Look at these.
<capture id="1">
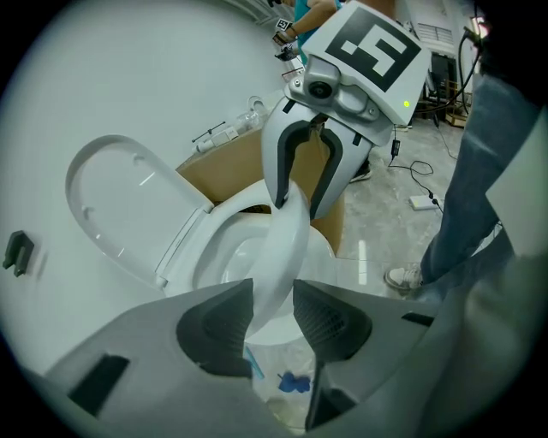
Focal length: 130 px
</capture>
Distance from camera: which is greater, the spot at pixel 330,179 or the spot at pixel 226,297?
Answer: The spot at pixel 330,179.
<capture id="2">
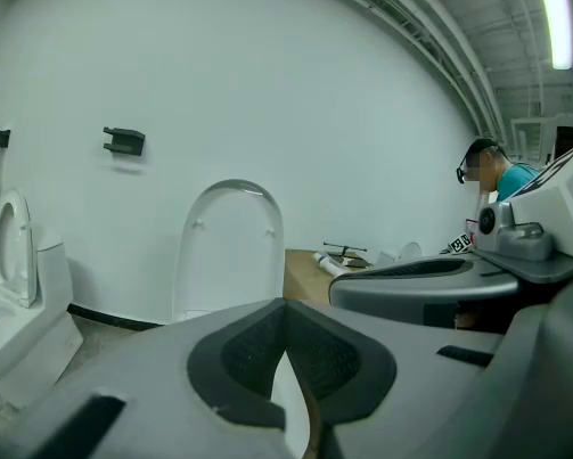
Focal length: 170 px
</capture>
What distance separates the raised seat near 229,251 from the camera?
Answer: 59.7 centimeters.
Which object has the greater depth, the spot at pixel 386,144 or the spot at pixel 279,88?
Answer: The spot at pixel 386,144.
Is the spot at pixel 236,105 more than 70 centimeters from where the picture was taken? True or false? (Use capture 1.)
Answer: True.
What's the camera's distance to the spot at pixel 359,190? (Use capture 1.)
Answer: 89.1 centimeters.
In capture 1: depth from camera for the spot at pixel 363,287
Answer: 51.2 centimeters.
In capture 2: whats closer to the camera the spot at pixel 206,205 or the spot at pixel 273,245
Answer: The spot at pixel 206,205.
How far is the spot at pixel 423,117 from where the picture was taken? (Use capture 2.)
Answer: 112.8 centimeters.
